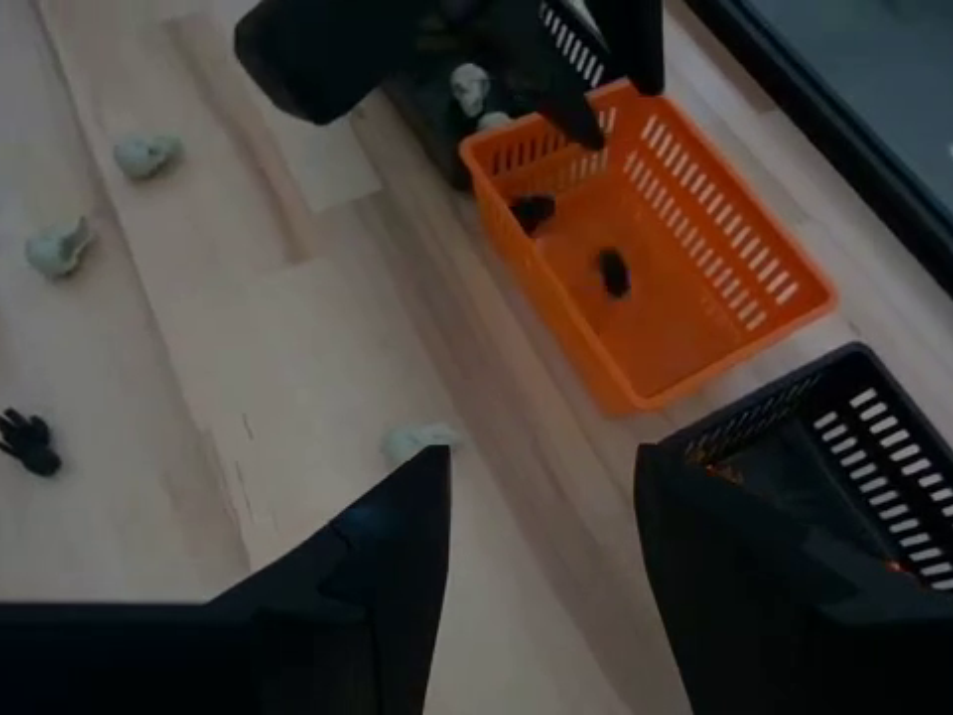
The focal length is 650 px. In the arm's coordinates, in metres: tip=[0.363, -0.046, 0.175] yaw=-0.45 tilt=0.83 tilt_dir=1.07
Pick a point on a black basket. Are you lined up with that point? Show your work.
Black basket: pixel (826, 443)
Where the gripper would land if it went straight down: (477, 600)
Error right in the image ~ 0.165 m
Error up in the image ~ 0.070 m
Image right, in the arm's axes = (cos(yaw), sin(yaw)) = (cos(-0.45), sin(-0.45)) = (0.900, -0.435)
Image up, in the arm's axes = (-sin(yaw), cos(yaw)) = (0.435, 0.900)
Move = error right * image right + error up * image up = 0.165 * (0.900, -0.435) + 0.070 * (0.435, 0.900) = (0.179, -0.009) m
Target = tip + move = (0.363, -0.046) + (0.179, -0.009) = (0.542, -0.055) m
Length of the move = sqrt(0.179**2 + (-0.009)**2) = 0.179 m
Lined up (within 0.02 m)? 0.179 >= 0.02, so no
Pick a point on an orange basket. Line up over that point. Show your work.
Orange basket: pixel (656, 201)
Where the gripper would land if it went straight down: (477, 600)
Error right in the image ~ 0.097 m
Error up in the image ~ 0.207 m
Image right, in the arm's axes = (cos(yaw), sin(yaw)) = (cos(-0.45), sin(-0.45)) = (0.900, -0.435)
Image up, in the arm's axes = (-sin(yaw), cos(yaw)) = (0.435, 0.900)
Move = error right * image right + error up * image up = 0.097 * (0.900, -0.435) + 0.207 * (0.435, 0.900) = (0.177, 0.144) m
Target = tip + move = (0.363, -0.046) + (0.177, 0.144) = (0.540, 0.098) m
Length of the move = sqrt(0.177**2 + 0.144**2) = 0.228 m
Lined up to begin with (within 0.02 m)? 0.228 >= 0.02, so no
